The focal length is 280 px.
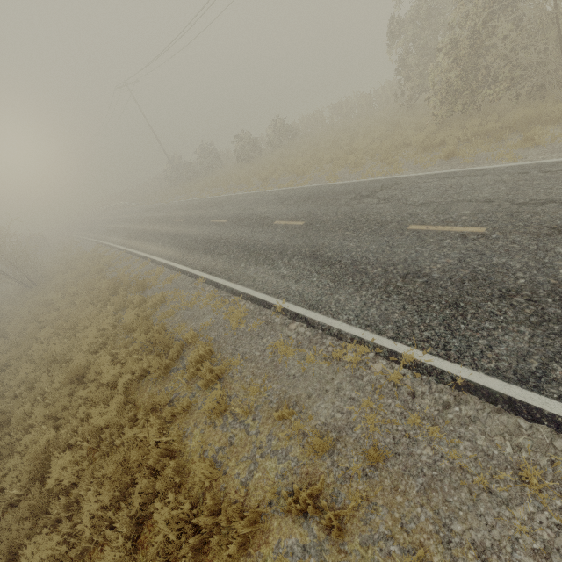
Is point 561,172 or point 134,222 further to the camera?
point 134,222

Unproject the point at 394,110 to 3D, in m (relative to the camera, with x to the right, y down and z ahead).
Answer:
(8.02, -12.05, 19.83)

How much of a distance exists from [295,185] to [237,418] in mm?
13254

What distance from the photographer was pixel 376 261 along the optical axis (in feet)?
23.3

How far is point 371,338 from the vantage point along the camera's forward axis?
17.9 ft

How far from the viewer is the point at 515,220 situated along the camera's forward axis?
6168mm

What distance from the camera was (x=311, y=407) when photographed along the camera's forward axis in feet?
16.5

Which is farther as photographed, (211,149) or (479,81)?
(211,149)

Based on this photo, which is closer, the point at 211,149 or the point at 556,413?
the point at 556,413

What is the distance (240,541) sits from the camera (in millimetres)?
3846

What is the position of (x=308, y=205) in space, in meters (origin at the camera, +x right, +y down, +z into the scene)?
(1.17, -3.19, 11.93)

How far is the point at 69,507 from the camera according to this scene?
18.2 ft

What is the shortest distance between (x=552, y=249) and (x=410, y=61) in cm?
1589

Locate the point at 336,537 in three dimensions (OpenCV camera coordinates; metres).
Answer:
(0.66, 3.03, 3.31)

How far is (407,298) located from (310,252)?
3681 millimetres

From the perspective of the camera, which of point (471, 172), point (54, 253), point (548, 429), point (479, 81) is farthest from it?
point (54, 253)

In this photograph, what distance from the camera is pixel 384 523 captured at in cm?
344

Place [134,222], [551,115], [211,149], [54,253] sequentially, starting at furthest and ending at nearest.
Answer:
[54,253] → [211,149] → [134,222] → [551,115]

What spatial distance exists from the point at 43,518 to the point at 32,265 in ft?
78.6

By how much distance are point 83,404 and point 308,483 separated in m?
7.07

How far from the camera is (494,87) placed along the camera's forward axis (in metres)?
10.6

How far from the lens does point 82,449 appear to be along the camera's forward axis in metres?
6.74

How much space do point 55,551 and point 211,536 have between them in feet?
9.15
